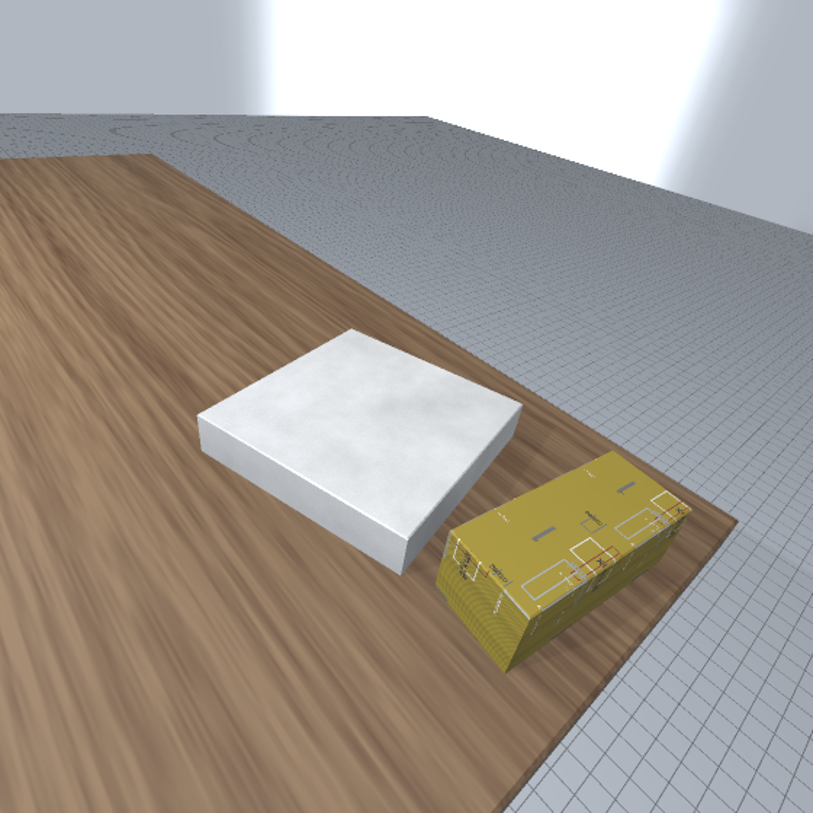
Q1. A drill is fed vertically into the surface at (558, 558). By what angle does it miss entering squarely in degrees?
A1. 0°

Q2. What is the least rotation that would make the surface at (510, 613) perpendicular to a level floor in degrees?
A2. 0°

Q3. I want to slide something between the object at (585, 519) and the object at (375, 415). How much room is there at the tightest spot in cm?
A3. 1.7 centimeters

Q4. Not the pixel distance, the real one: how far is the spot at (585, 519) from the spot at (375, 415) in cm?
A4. 13.4 centimeters

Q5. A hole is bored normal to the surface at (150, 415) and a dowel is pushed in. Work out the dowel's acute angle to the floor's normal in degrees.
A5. 0°

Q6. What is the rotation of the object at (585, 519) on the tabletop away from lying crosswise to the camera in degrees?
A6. 35°

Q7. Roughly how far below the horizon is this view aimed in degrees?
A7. 36°

